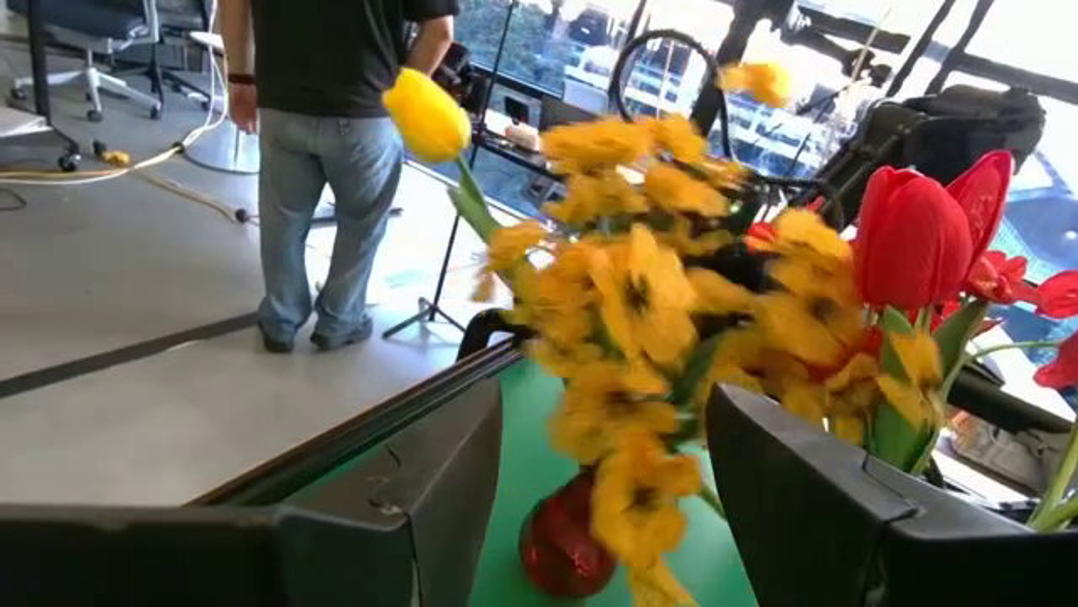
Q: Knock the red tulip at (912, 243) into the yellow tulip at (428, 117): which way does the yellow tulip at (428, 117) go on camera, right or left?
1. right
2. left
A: 2.
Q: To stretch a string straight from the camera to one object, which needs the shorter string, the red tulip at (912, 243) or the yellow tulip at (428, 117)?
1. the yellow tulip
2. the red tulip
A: 2.
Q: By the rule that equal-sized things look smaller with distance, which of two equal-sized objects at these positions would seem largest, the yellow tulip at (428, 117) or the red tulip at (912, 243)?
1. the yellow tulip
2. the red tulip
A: 2.
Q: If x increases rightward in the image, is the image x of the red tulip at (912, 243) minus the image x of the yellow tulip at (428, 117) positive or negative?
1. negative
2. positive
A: 2.
